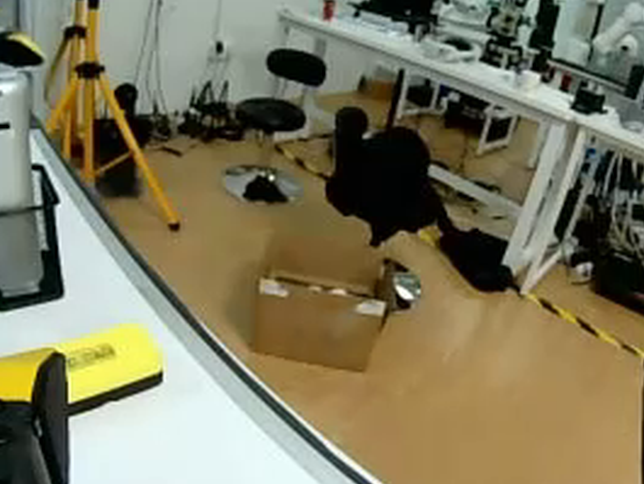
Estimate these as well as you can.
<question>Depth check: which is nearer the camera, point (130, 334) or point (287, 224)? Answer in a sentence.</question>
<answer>Of the two, point (130, 334) and point (287, 224), the one nearest the camera is point (130, 334).</answer>
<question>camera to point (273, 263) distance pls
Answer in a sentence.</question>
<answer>Looking through the camera, point (273, 263) is about 1.68 metres away.</answer>
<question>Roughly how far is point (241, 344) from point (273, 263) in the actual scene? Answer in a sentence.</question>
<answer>The 3D distance between point (241, 344) and point (273, 263) comes to 0.30 metres.</answer>
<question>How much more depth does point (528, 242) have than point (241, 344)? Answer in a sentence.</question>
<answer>Compared with point (241, 344), point (528, 242) is farther from the lens by 0.44 metres.</answer>
